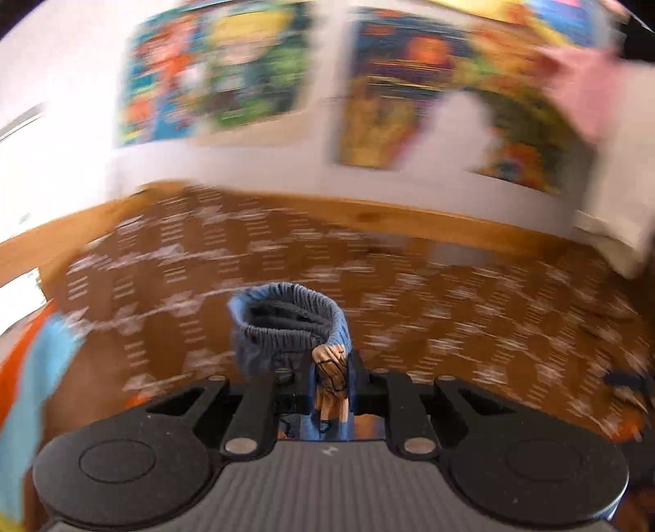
the surface at column 276, row 388 / the surface at column 122, row 241 distance: 346 mm.
the surface at column 122, row 241 distance from lens: 316 mm.
lens-to-surface at column 405, row 367 distance: 359 mm.
the surface at column 377, row 318 ↔ the surface at column 520, row 495 distance: 379 mm.
estimated depth of the surface at column 572, row 335: 357 mm.
Distance (the surface at column 405, row 367, the surface at column 572, row 335): 286 mm.
the surface at column 520, row 495 distance from lens: 38 mm.
distance from camera to the surface at column 201, row 372: 286 mm.
